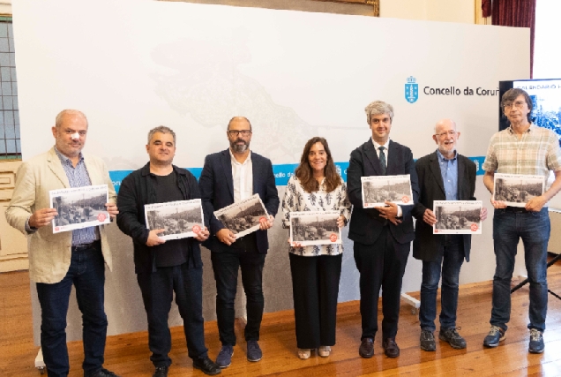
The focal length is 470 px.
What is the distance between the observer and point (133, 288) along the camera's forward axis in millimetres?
3725

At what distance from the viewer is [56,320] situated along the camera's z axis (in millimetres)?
2648

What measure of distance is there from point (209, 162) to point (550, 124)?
3055 millimetres

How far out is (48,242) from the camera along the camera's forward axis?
8.57 feet

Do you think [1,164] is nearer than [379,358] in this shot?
No

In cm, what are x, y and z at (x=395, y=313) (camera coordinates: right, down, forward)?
(79, 86, 320)

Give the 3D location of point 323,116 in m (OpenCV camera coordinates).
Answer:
(0.37, -0.62, 4.08)

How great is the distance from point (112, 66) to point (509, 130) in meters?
2.89

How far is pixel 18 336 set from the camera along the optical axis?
3805 millimetres

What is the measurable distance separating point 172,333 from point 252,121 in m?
1.83

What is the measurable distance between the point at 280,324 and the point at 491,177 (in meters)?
2.03

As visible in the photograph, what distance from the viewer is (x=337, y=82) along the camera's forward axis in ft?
13.4

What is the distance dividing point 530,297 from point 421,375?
3.40ft

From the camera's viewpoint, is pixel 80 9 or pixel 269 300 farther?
pixel 269 300

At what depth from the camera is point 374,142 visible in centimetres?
313

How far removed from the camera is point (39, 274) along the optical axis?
2.58 metres

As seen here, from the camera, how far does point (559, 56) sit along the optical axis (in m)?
5.57

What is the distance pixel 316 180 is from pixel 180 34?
161cm

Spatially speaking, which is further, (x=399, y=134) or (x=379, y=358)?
(x=399, y=134)

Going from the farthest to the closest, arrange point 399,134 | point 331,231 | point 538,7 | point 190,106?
point 538,7 → point 399,134 → point 190,106 → point 331,231

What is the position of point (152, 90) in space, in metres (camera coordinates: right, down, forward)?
(-0.98, -0.75, 3.58)

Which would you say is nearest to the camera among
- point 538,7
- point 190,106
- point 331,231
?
point 331,231

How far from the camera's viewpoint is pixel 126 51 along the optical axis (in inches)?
138
